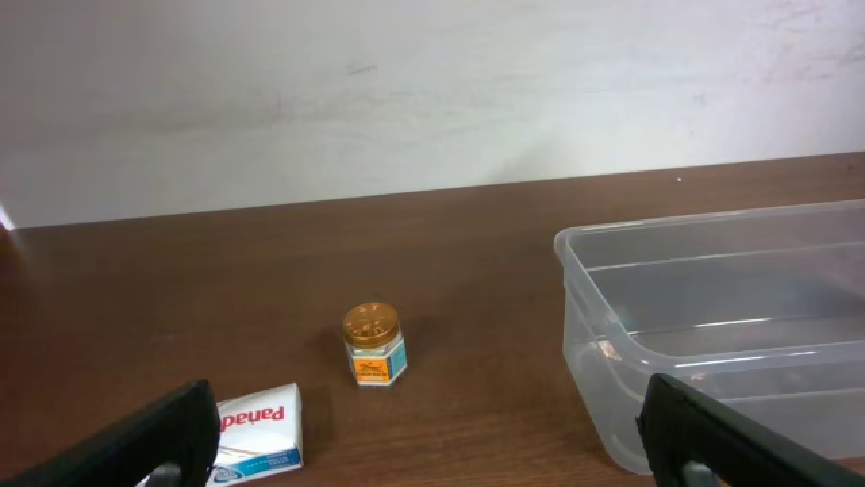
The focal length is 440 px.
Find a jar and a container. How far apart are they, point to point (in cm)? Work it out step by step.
Jar: at (371, 323), depth ≈ 29.8 cm
Container: at (717, 298), depth ≈ 32.5 cm
Gap in the image plane ≈ 25.5 cm
Depth gap = 32.5 - 29.8 = 2.7 cm
Distance = √(gap in the image plane² + depth gap²) = √(25.5² + 2.7²) = 25.6 cm
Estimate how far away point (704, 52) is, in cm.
56.4
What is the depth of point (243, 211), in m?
0.609
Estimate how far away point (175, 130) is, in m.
0.564
